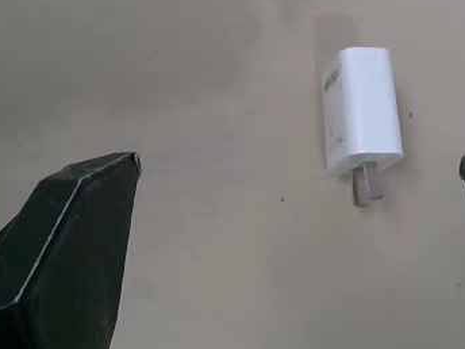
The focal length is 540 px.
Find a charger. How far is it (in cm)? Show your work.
Location: (362, 108)
Endpoints: (356, 47), (367, 202)
Size in the image = √((367 − 356)² + (202 − 47)²) = 155 px
Physical size ≈ 6.6 cm
Distance = focal length × physical size / size in the image = 540 × 6.6 / 155 = 23.0 cm
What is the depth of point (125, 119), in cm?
22.7
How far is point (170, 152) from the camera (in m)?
0.224
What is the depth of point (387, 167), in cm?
23.9
